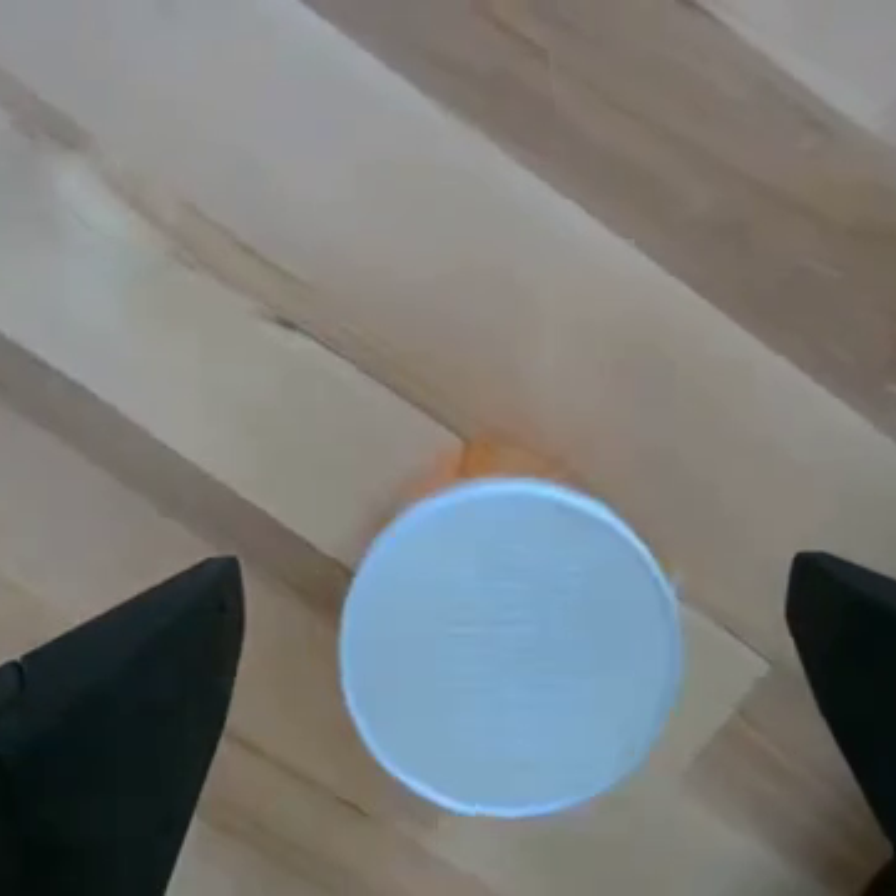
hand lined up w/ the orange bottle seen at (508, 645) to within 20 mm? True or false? True.
